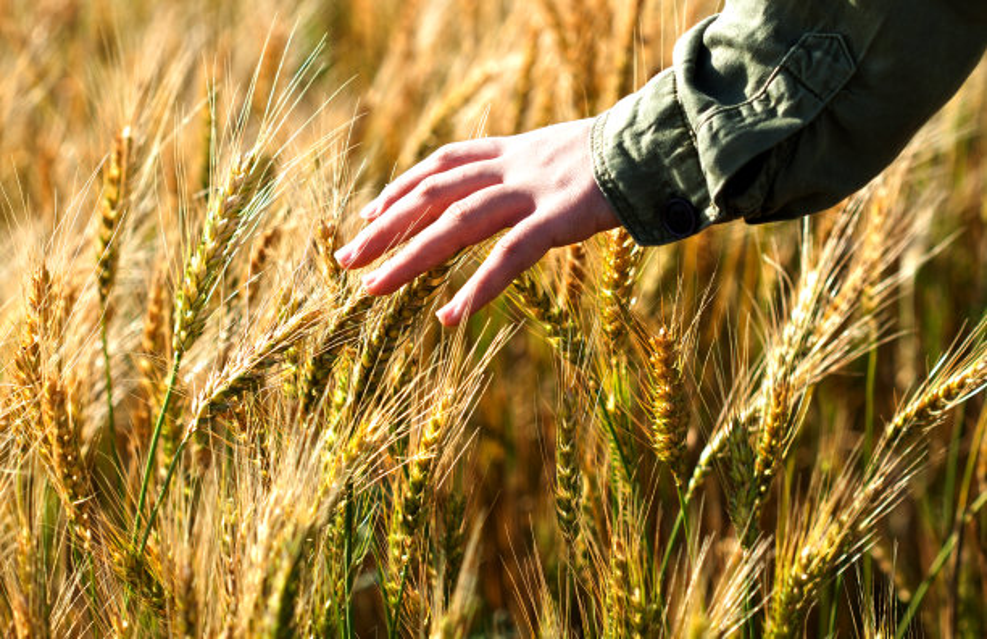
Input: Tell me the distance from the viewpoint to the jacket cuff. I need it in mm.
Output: 1054
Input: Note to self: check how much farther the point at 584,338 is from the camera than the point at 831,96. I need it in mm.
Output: 161
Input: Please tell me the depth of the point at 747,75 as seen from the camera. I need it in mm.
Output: 1043
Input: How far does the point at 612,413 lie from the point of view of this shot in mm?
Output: 1158
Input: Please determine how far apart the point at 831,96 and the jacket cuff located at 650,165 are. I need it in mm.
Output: 128
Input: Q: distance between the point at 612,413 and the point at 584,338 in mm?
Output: 64
